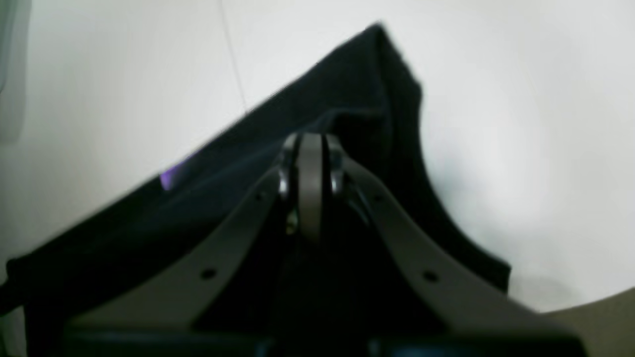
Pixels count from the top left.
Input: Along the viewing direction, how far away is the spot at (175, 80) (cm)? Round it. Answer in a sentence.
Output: Relative to the camera, the spot at (175, 80) sits at a depth of 31 cm.
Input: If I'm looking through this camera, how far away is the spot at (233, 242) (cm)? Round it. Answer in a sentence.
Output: The distance between the lens and the spot at (233, 242) is 7 cm.
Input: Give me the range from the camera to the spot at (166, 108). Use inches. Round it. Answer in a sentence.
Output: The range from the camera to the spot at (166, 108) is 12 in.
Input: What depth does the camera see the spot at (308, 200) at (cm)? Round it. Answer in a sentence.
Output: The camera sees the spot at (308, 200) at a depth of 9 cm.
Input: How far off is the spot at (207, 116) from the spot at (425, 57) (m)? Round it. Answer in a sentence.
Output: In the real scene, the spot at (425, 57) and the spot at (207, 116) are separated by 0.22 m, point to point.
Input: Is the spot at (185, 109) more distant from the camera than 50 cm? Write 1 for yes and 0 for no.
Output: 0
